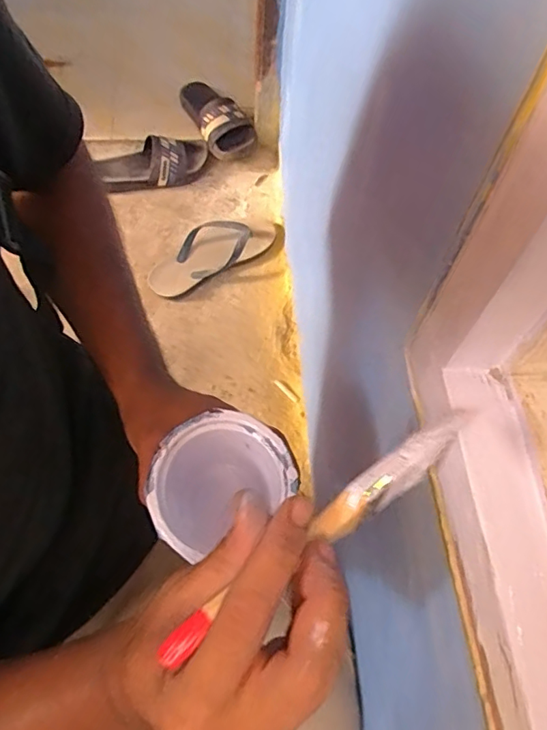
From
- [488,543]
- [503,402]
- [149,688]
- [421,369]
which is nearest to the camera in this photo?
[149,688]

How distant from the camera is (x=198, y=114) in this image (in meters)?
1.13

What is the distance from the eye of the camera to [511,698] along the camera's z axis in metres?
0.23

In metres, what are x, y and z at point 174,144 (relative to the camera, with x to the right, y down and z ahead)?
(-0.203, -0.453, 1.096)

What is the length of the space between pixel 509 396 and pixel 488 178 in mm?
113

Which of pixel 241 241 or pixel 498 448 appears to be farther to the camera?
pixel 241 241

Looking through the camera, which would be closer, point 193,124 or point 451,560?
point 451,560

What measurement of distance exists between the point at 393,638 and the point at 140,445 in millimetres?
232

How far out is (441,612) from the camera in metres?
0.30

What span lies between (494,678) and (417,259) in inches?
8.95

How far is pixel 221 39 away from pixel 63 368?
1186mm

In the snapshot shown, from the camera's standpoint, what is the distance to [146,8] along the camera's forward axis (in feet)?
4.46

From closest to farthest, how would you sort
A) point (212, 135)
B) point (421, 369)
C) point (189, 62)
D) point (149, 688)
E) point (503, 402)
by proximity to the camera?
point (149, 688) < point (503, 402) < point (421, 369) < point (212, 135) < point (189, 62)

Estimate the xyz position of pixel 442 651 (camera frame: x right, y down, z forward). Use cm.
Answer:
(9.6, 16.2, 30.1)

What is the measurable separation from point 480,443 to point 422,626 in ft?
0.45

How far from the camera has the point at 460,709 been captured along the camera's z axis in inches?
11.10

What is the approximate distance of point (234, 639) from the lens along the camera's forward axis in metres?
0.20

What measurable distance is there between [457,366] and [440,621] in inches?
5.80

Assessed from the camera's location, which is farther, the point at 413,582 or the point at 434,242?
the point at 413,582

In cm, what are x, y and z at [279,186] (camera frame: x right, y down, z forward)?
(1.2, -36.9, 110.3)

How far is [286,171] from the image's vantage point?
1071 millimetres

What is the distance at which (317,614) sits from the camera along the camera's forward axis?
20.7 centimetres

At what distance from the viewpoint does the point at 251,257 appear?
1006 mm
